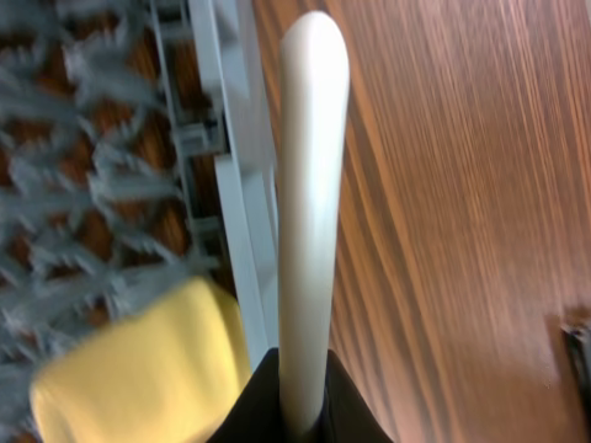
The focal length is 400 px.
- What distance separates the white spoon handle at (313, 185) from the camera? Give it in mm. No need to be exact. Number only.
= 57
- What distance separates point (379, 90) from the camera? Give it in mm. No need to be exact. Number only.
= 253
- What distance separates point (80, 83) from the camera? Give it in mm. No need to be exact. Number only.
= 246
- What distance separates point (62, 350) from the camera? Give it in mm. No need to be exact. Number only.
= 265
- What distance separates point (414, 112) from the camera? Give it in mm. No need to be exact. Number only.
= 254
